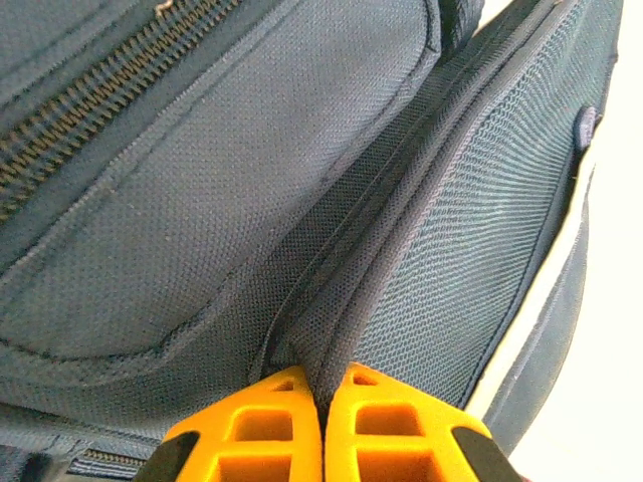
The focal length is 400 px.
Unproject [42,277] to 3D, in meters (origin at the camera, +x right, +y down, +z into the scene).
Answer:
(-0.045, 0.006, 0.064)

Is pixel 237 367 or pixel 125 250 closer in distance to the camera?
pixel 125 250

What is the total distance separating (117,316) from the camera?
74mm

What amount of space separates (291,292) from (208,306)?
0.022 m

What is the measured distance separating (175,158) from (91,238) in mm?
20

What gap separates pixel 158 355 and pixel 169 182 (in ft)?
0.117

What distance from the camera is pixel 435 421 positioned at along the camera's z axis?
6.5 centimetres

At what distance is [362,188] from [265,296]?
0.037 meters

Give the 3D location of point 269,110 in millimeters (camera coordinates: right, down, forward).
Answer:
(-10, -27, 83)

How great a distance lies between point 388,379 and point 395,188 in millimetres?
42

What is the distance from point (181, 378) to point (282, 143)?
5.9 cm

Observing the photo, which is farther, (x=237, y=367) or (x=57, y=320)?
(x=237, y=367)

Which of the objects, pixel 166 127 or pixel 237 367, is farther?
pixel 237 367

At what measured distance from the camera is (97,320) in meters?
0.072

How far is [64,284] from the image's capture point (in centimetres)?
6.6

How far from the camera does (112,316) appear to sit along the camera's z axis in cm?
7.4

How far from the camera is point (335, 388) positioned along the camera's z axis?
3.01 inches

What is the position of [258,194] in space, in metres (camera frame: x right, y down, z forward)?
(-0.013, -0.010, 0.084)

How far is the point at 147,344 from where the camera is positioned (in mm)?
80

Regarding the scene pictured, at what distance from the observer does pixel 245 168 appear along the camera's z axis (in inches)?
3.20

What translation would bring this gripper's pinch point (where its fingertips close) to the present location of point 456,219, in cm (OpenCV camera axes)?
(3.4, -4.0, 1.0)

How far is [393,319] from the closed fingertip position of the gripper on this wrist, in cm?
2.3

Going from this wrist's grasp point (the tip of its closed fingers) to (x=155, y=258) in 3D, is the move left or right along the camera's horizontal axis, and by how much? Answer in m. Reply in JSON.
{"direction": "left", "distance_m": 0.033}

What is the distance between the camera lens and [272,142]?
0.084 metres
